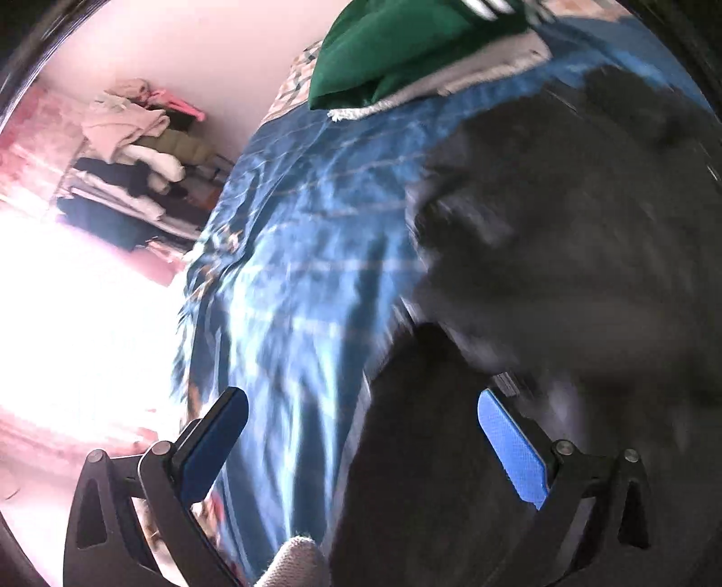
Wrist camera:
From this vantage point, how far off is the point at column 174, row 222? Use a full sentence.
The point at column 174, row 222 is at a depth of 1.157 m.

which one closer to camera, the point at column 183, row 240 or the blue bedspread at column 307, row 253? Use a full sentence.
When the point at column 183, row 240 and the blue bedspread at column 307, row 253 are compared by distance to the camera, the closer is the blue bedspread at column 307, row 253.

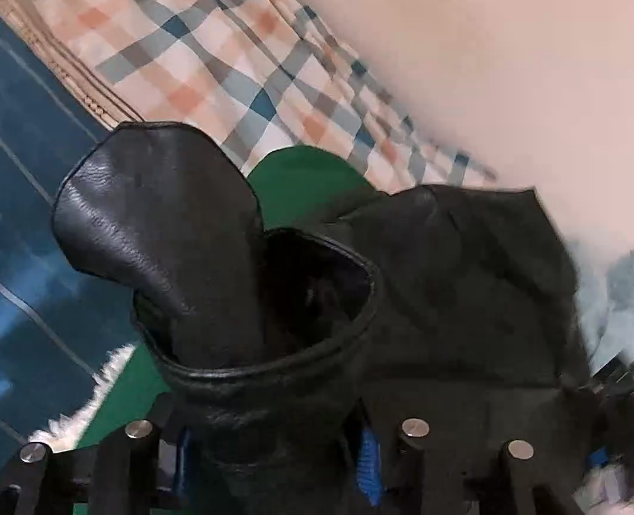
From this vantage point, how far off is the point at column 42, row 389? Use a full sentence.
The point at column 42, row 389 is at a depth of 0.160 m.

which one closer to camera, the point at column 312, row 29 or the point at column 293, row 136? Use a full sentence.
When the point at column 312, row 29 and the point at column 293, row 136 are compared by distance to the camera, the closer is the point at column 293, row 136.

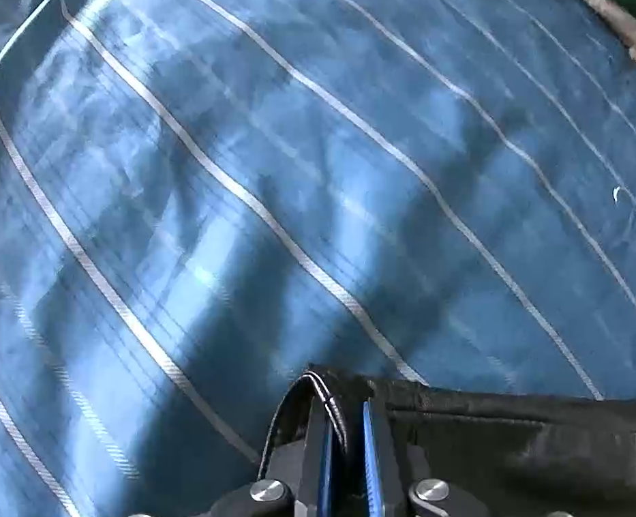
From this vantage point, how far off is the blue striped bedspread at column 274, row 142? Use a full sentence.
The blue striped bedspread at column 274, row 142 is at a depth of 0.191 m.

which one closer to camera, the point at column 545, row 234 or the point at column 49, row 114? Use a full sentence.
When the point at column 545, row 234 and the point at column 49, row 114 are compared by distance to the camera, the closer is the point at column 49, row 114.

